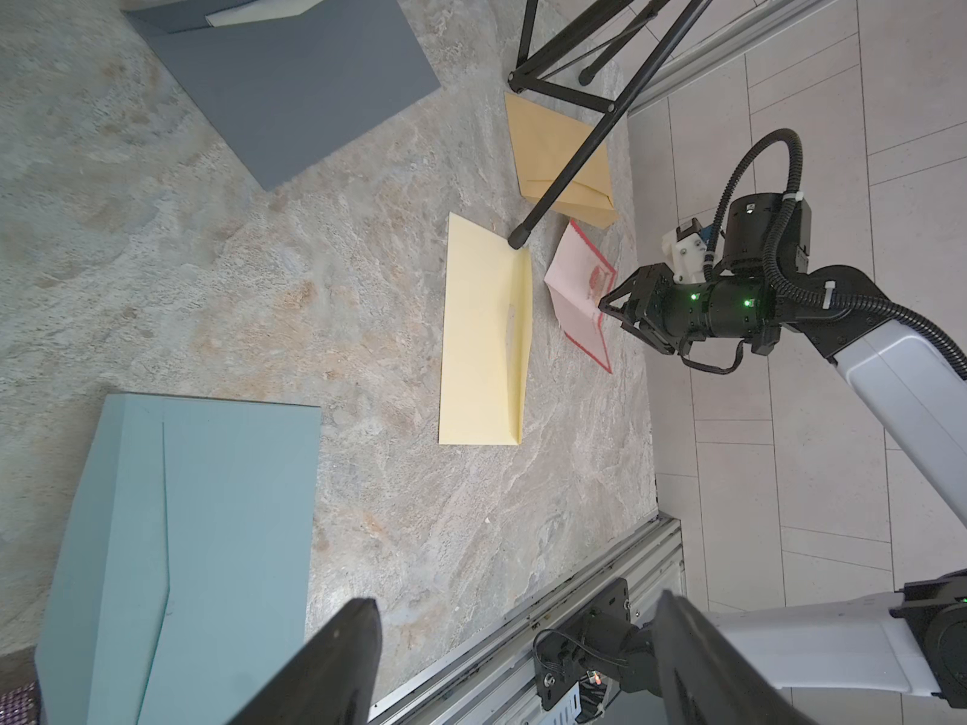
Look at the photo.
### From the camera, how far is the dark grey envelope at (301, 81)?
Its depth is about 31.0 cm.

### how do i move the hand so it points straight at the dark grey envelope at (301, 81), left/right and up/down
It needs 16.7 cm left and 14.0 cm up.

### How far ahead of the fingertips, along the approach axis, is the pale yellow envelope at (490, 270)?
Approximately 38.4 cm.

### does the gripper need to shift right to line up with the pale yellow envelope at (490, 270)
no

